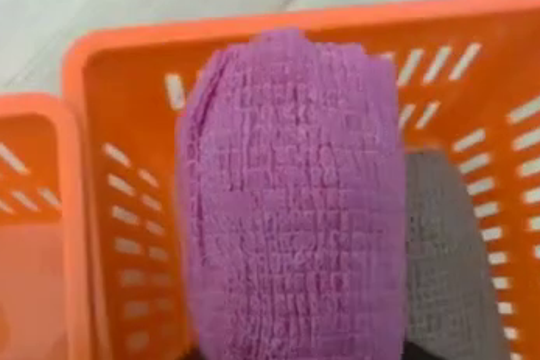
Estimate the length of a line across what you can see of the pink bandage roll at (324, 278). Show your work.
Actual size ≈ 3.6 cm
Edges: (187, 278), (405, 278)
Size in pixels = 405 - 187 = 218 px
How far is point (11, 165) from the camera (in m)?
0.114
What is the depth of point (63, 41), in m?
0.158
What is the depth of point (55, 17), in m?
0.158
